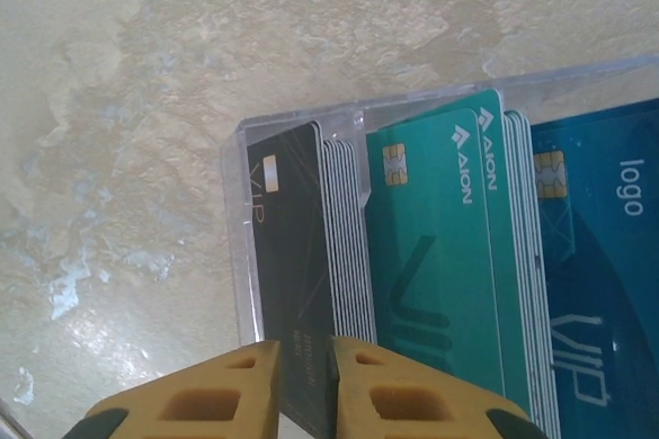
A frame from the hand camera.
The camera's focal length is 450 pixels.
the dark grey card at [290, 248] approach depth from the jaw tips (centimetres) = 3.4
